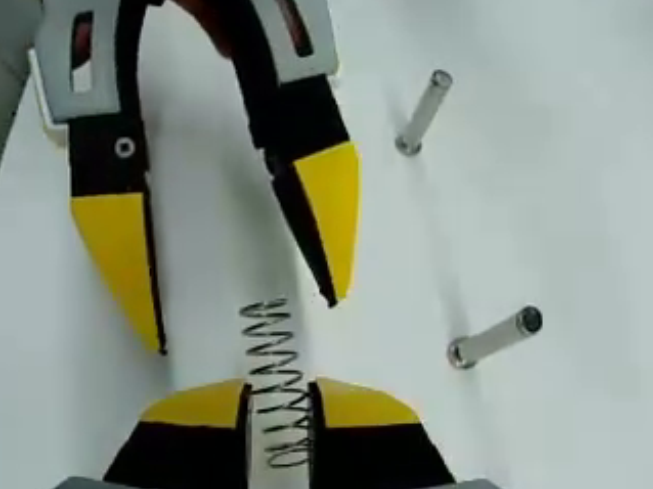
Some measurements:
Give the depth of the point at <13, 89> relative to the camera. (in inches) Just the number.
8.8
What is the distance between the camera and the point at <443, 193>? (in inches) Just the number.
9.5
Order the point at <477, 158> and the point at <578, 309> by distance to the camera: which is closest?
point at <578, 309>
Work out which of the point at <547, 465> and the point at <387, 174> is closer to the camera.
point at <547, 465>
